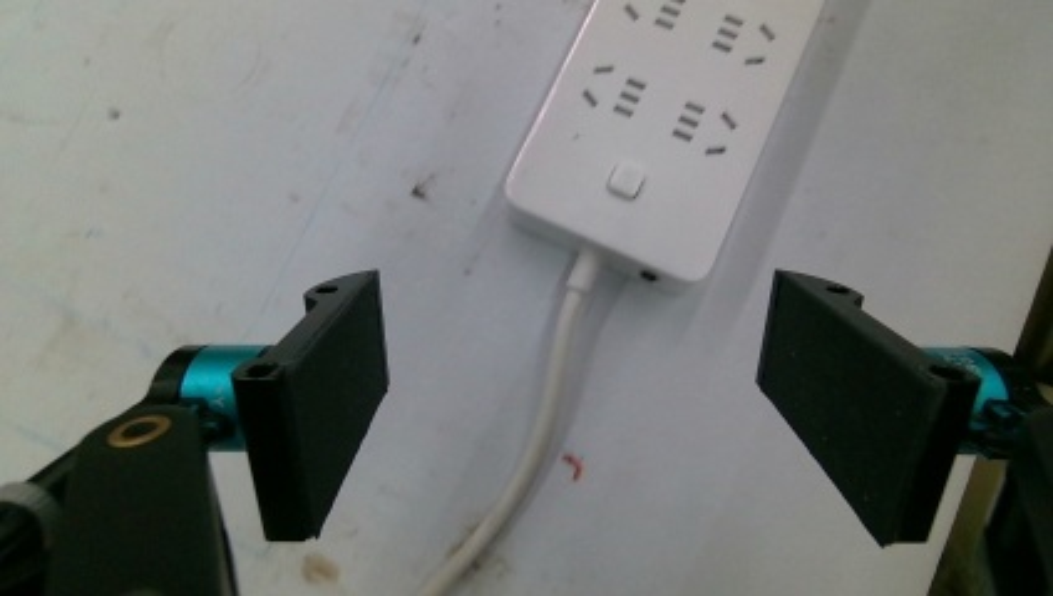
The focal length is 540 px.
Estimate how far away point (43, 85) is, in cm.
26.0
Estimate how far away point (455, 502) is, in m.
0.22
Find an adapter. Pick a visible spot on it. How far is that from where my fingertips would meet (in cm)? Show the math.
Where the fingertips would meet: at (572, 333), depth ≈ 11.4 cm
Adapter: at (637, 157), depth ≈ 21.1 cm
Ahead = object depth - fingertip depth = 21.1 - 11.4 = 9.7 cm
Right of the fingertips ≈ 3.3 cm
Down from the fingertips ≈ -6.2 cm
Total distance = √(ahead² + right² + down²) = √(9.7² + 3.3² + (-6.2)²) = 12.0 cm
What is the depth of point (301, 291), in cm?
23.8
